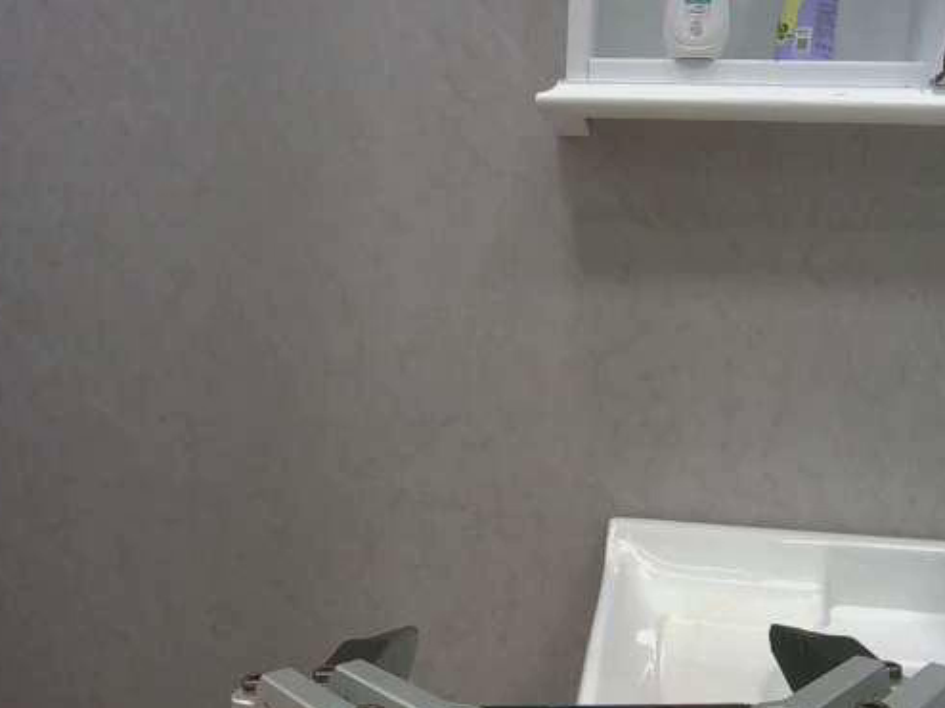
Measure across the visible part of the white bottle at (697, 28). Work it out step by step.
True size ≈ 4.8 cm
Edges: (664, 28), (727, 28)
Size in pixels = 727 - 664 = 63 px
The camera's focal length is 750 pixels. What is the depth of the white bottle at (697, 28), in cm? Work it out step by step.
Depth = focal length × true size / size in pixels = 750 × 4.8 / 63 = 57.1 cm
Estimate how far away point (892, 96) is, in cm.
54.1
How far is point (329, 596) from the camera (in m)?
0.84
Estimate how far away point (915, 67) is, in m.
0.55
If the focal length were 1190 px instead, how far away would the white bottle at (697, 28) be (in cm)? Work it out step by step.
Depth = focal length × true size / size in pixels = 1190 × 4.8 / 63 = 90.7 cm
